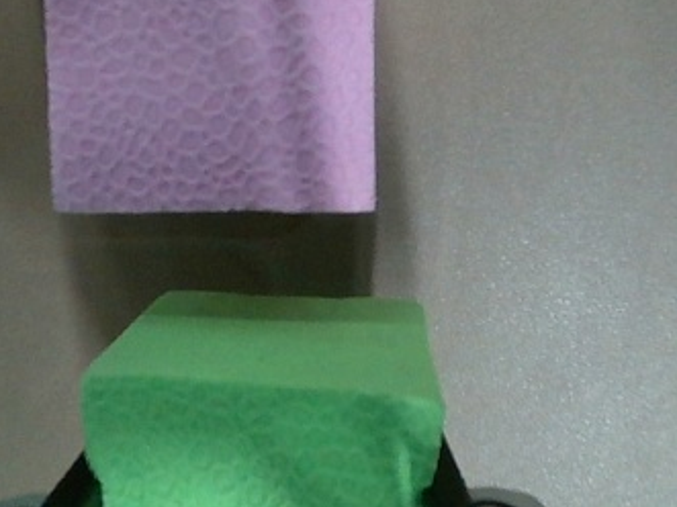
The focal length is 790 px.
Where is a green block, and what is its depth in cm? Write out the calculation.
Location: (262, 432)
Opposite edges: (93, 467), (434, 467)
Span in pixels = 434 - 93 = 341 px
Real span ~ 5.3 cm
Distance = focal length * real span / span in pixels = 790 * 5.3 / 341 = 12.3 cm
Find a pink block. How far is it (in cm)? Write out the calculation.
Location: (211, 7)
Opposite edges: (48, 45), (371, 45)
Span in pixels = 371 - 48 = 323 px
Real span ~ 6.2 cm
Distance = focal length * real span / span in pixels = 790 * 6.2 / 323 = 15.2 cm
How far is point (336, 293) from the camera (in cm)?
20.5
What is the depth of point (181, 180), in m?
0.15
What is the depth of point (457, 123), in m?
0.20
